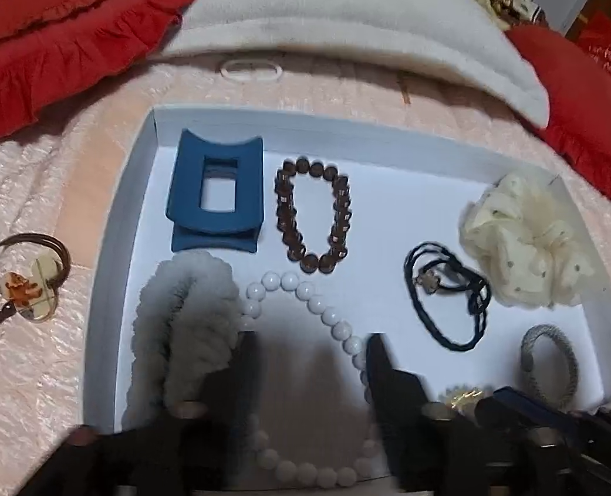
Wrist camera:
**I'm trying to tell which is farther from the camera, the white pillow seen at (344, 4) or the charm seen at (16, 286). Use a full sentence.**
In terms of distance to the camera, between the white pillow seen at (344, 4) and the charm seen at (16, 286) the larger belongs to the white pillow.

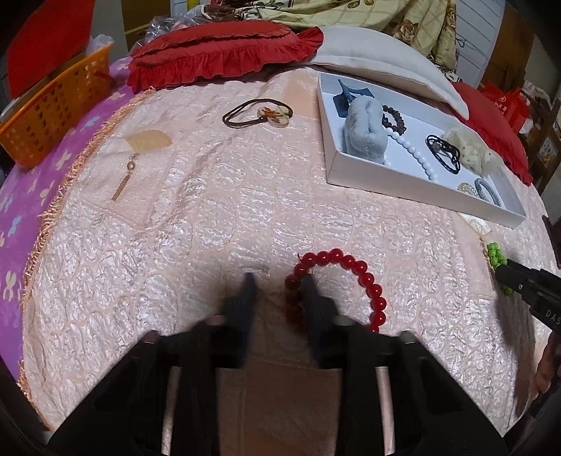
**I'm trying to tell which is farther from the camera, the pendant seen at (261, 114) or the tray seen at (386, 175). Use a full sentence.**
In terms of distance to the camera, between the pendant seen at (261, 114) and the tray seen at (386, 175) the larger belongs to the pendant.

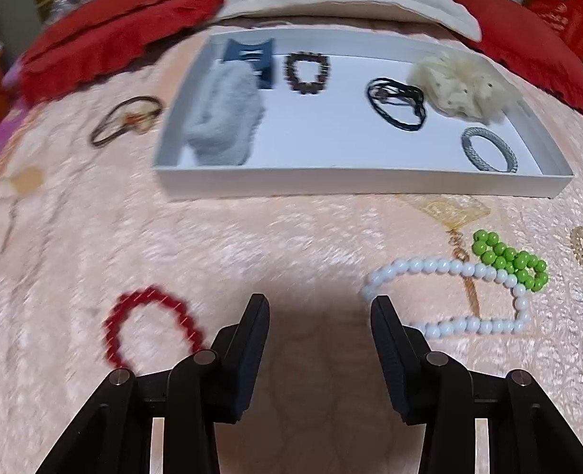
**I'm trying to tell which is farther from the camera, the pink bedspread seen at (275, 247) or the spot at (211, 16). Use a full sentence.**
In terms of distance to the camera, between the pink bedspread seen at (275, 247) and the spot at (211, 16) the larger belongs to the spot at (211, 16).

